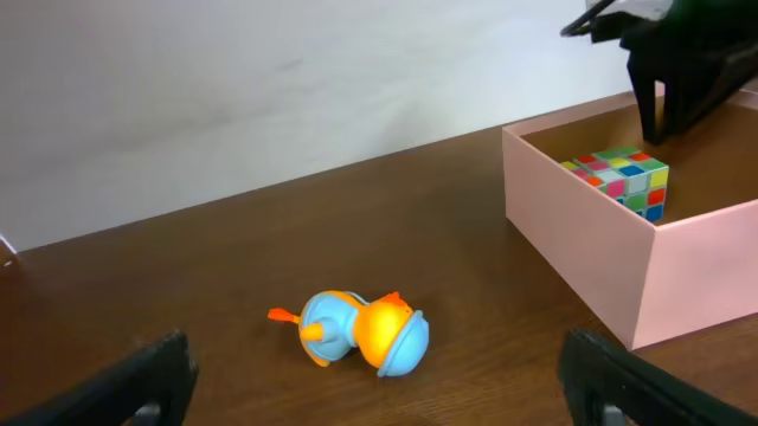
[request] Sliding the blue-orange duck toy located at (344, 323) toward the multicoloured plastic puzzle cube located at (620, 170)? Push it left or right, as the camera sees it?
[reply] right
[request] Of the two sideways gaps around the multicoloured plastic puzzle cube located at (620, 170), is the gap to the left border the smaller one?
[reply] no
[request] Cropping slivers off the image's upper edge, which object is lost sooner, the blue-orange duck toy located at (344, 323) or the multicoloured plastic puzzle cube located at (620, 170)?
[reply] the multicoloured plastic puzzle cube
